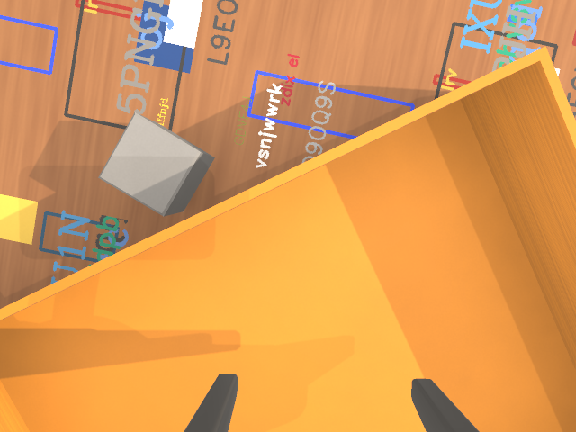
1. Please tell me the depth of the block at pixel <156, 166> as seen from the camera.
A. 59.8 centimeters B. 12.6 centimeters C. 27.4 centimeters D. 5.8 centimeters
B. 12.6 centimeters
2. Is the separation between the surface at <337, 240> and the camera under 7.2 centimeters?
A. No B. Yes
A. No
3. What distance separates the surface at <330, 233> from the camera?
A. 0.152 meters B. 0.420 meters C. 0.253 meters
A. 0.152 meters
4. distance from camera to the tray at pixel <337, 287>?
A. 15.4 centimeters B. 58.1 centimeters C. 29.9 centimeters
A. 15.4 centimeters
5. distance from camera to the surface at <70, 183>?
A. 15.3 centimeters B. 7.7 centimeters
A. 15.3 centimeters
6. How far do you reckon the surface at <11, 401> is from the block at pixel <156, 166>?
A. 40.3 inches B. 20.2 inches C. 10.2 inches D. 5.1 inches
D. 5.1 inches
